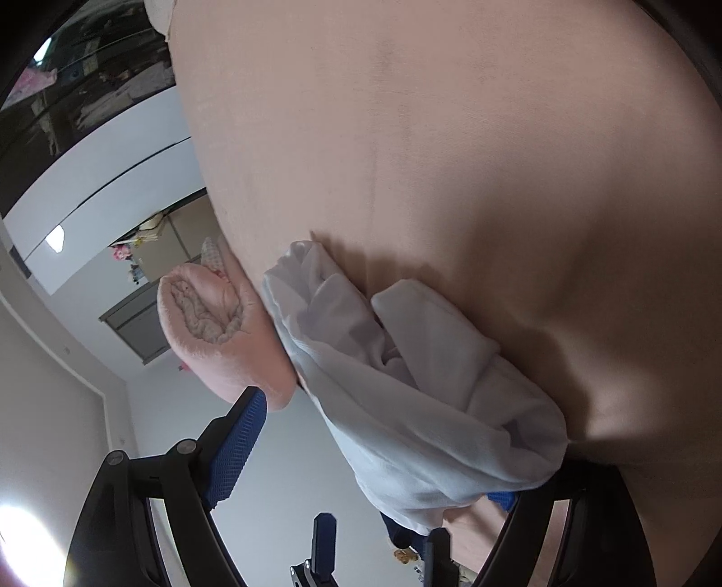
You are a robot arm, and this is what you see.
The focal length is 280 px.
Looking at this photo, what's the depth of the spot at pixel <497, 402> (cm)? 7.0 cm.
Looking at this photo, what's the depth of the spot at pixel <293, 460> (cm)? 211.0 cm.
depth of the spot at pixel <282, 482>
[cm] 197.2 cm.
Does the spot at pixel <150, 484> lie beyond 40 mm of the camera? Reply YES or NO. YES.
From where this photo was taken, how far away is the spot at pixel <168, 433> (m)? 2.151 m.
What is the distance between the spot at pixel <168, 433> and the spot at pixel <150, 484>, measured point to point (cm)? 304.7 cm.
